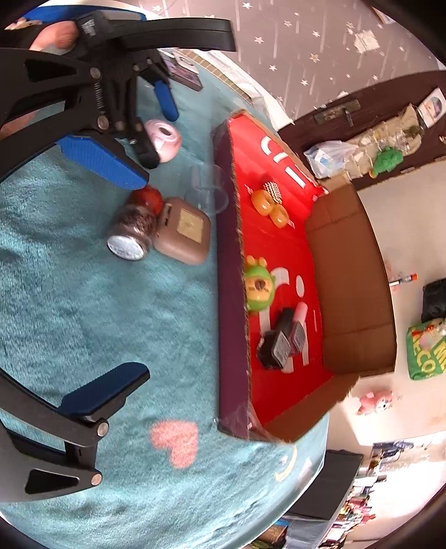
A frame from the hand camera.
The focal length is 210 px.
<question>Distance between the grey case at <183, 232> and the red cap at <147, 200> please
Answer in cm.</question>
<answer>3.6 cm</answer>
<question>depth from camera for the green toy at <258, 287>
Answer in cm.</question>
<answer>17.2 cm</answer>
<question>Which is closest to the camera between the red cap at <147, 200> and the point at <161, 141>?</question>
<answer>The red cap at <147, 200></answer>
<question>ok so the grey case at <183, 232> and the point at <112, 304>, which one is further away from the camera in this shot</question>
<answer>The grey case at <183, 232></answer>
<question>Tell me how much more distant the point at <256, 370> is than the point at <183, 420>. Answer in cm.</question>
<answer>6.1 cm</answer>
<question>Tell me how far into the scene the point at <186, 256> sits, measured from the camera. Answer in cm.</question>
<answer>15.8 cm</answer>
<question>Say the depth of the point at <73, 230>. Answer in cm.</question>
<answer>11.4 cm</answer>
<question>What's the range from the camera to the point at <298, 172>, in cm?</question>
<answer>32.5 cm</answer>
